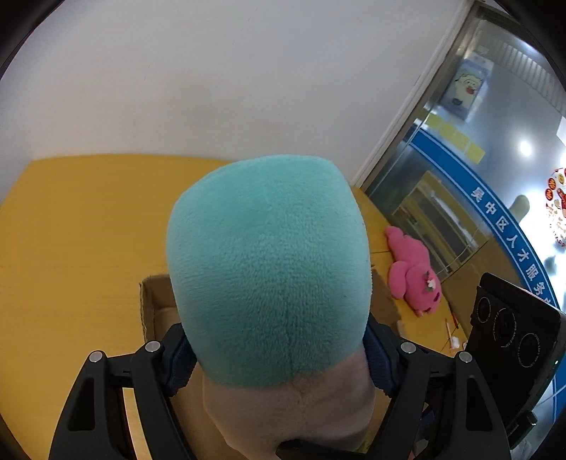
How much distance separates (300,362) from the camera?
0.237 feet

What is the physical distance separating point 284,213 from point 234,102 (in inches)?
23.49

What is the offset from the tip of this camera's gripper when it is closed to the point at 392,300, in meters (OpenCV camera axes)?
(0.243, 0.086, 0.283)

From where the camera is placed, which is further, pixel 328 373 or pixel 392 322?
pixel 392 322

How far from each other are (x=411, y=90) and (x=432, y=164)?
13.66 inches

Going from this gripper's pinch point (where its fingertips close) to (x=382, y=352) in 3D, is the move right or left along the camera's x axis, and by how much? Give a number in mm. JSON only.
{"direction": "right", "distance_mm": 42}

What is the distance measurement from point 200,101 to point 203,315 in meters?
0.599

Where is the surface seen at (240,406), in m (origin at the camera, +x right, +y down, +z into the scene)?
(-0.017, 0.068, 0.072)

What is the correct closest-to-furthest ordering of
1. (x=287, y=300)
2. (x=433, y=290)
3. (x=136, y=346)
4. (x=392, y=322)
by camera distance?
(x=287, y=300) → (x=136, y=346) → (x=392, y=322) → (x=433, y=290)

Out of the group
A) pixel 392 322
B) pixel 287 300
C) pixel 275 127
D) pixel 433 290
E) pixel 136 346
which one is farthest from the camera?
pixel 275 127

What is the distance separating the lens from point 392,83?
23.11 inches

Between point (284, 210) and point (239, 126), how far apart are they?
2.039 feet

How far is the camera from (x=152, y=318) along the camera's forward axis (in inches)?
9.95

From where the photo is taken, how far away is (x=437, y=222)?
2.528 ft

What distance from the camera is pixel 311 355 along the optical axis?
72 millimetres

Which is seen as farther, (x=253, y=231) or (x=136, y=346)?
(x=136, y=346)

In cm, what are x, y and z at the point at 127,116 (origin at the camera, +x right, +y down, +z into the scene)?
(-40.5, -34.0, 39.7)

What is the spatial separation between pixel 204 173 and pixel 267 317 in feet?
1.913

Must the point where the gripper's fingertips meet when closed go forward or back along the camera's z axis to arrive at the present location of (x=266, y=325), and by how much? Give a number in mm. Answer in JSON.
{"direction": "back", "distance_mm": 60}

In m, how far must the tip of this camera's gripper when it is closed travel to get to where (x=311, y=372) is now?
0.061

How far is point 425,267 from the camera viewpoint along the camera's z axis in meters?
0.545

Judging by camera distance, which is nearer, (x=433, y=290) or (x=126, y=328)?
(x=126, y=328)

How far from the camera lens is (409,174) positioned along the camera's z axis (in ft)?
2.842

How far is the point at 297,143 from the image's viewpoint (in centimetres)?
70.9

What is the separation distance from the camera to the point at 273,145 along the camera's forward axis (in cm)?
68.2

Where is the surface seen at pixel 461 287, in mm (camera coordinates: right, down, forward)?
(765, 184, 663)
